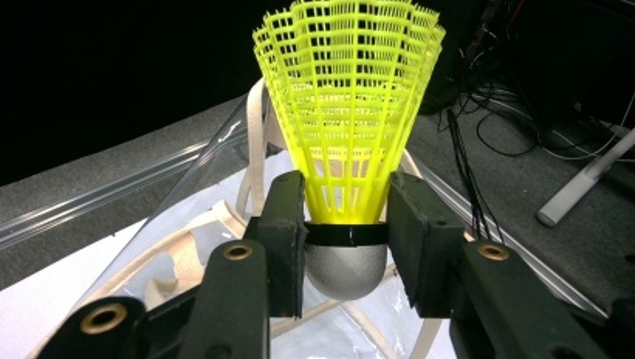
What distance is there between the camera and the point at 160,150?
4.383 ft

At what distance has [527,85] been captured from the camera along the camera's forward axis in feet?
4.942

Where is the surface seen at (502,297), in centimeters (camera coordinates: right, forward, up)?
(3.1, 5.6, -2.0)

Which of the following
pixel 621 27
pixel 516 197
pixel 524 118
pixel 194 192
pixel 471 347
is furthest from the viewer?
pixel 524 118

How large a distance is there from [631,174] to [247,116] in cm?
181.4

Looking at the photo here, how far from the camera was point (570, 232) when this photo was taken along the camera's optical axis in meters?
1.204

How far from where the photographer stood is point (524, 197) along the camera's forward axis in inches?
51.08

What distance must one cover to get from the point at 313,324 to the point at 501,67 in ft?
5.914

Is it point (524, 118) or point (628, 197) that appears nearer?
point (628, 197)

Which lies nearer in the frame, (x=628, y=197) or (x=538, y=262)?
(x=538, y=262)

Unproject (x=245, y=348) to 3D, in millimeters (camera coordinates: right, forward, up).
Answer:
(-10, 46, -23)

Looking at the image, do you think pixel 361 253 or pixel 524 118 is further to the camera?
pixel 524 118

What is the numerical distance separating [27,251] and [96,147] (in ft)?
1.293

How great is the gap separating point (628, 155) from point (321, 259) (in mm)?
1763

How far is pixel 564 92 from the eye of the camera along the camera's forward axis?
131.8 cm

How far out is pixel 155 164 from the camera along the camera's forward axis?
1296 millimetres

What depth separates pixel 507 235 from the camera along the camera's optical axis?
1.175m

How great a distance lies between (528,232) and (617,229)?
0.351 metres

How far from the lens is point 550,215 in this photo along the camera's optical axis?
3.963 feet

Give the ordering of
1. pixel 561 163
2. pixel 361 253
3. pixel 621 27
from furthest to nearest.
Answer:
pixel 561 163, pixel 621 27, pixel 361 253

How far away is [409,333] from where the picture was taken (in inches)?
12.68

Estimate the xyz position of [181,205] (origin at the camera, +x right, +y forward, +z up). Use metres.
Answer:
(-0.111, 0.276, -0.021)

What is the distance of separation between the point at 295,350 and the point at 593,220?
141.4 centimetres
